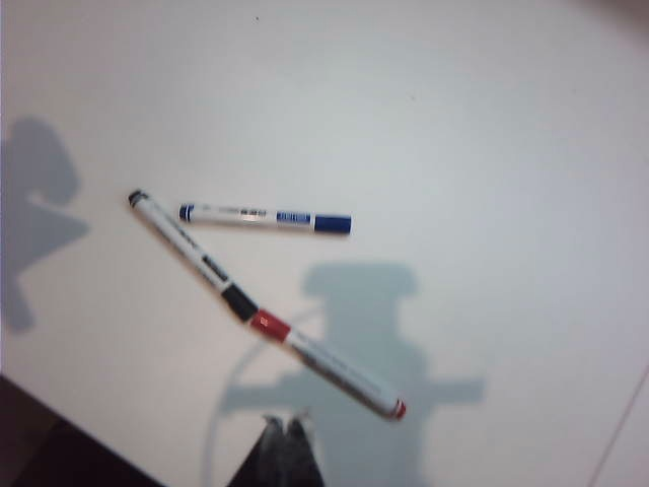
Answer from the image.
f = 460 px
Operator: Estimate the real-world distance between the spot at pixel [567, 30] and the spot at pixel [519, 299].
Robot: 270 mm
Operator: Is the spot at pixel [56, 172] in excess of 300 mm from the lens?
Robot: yes
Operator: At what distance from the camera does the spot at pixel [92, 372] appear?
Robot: 365 mm
